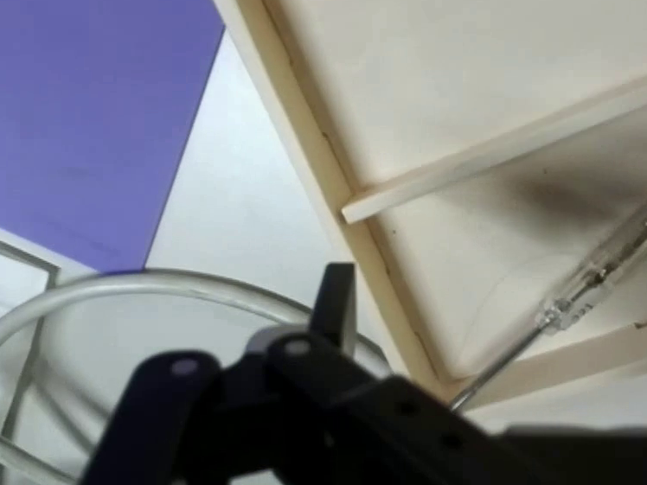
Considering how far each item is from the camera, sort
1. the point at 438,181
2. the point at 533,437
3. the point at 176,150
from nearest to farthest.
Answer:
the point at 533,437 < the point at 438,181 < the point at 176,150

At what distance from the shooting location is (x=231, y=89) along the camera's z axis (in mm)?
245

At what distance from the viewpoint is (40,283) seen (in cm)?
29.1

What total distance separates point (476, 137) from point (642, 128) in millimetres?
58

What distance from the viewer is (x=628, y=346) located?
8.99 inches

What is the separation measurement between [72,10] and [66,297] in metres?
0.115

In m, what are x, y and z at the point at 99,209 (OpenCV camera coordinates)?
(-0.091, -0.014, 0.275)

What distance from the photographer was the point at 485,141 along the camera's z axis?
22.6 cm

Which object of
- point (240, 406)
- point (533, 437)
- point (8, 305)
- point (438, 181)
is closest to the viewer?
point (533, 437)

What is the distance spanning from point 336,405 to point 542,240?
0.528 ft

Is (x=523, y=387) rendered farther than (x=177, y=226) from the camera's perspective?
No

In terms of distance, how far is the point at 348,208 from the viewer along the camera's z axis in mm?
227

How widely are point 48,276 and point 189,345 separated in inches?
2.60

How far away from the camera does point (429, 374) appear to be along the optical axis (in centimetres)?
25.3

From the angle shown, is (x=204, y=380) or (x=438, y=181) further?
(x=438, y=181)

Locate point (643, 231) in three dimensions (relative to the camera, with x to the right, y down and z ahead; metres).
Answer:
(0.116, -0.004, 0.218)

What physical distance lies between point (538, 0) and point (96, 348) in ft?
0.768

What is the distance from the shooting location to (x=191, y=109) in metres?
0.251

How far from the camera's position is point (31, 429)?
324 mm

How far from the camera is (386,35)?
22.3cm

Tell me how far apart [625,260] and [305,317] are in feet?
0.420

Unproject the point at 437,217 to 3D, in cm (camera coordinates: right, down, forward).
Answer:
(4.4, -1.0, 23.9)

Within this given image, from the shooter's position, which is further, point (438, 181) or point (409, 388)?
point (438, 181)
